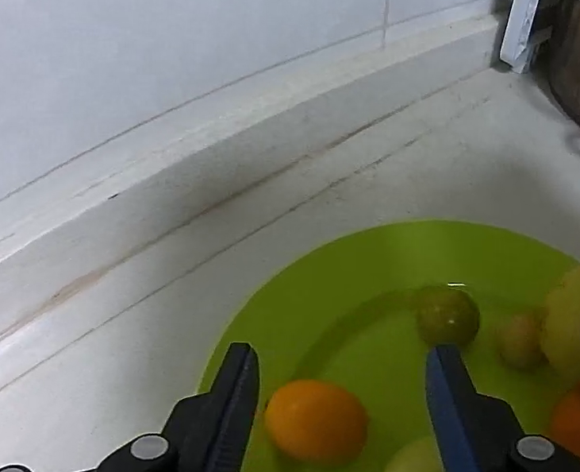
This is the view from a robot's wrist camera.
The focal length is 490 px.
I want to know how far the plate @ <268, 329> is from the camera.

about 20.9 cm

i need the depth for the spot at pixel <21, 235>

about 21.2 cm

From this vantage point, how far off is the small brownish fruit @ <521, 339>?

about 18.5 cm

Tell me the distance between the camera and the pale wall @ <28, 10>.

about 16.1 cm

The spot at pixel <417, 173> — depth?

about 29.7 cm

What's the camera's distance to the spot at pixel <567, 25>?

about 30.1 cm

